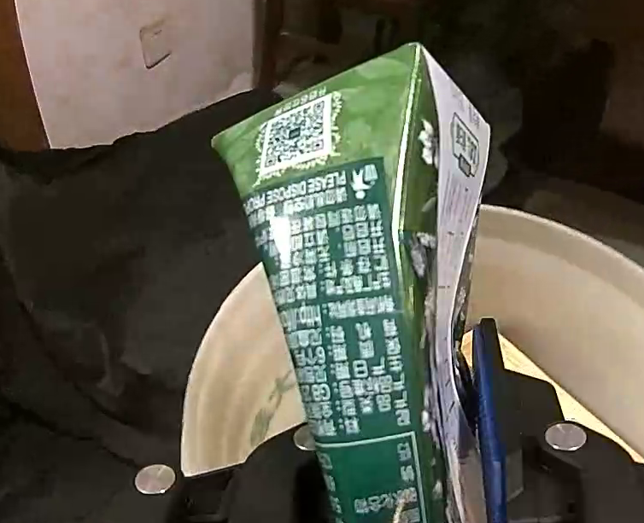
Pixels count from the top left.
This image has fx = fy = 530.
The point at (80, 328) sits 64.6 cm from the camera.
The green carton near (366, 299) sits 6.1 cm from the camera.
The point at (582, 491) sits 6.1 cm from the camera.
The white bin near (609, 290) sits 24.0 cm from the camera.
